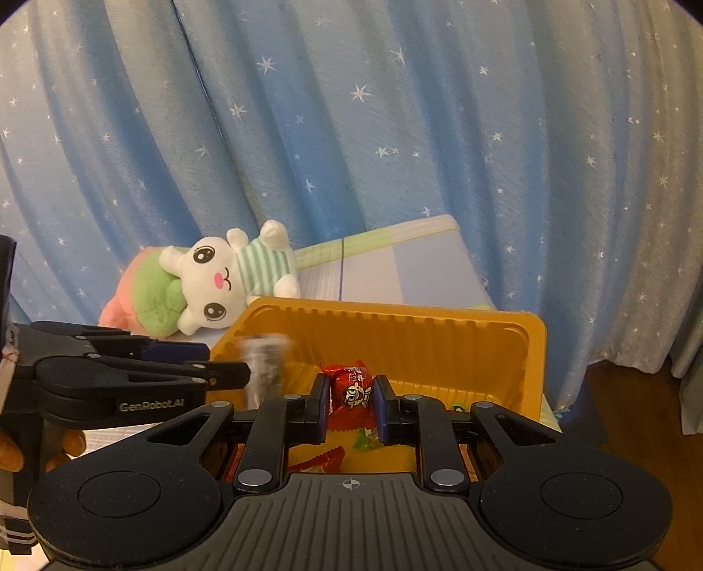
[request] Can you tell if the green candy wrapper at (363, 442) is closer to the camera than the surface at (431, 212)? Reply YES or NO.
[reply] YES.
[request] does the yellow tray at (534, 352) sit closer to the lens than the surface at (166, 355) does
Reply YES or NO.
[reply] YES.
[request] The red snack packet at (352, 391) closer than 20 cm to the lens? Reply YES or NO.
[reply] YES.
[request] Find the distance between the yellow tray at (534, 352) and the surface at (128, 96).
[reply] 791 mm.
